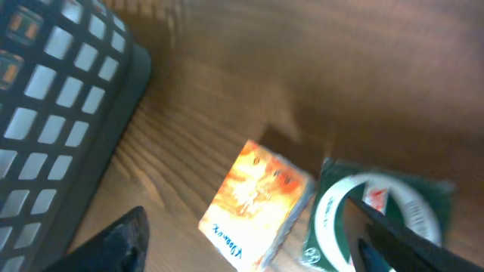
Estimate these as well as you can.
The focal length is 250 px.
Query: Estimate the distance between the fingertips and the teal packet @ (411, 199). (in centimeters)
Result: 9.0 centimetres
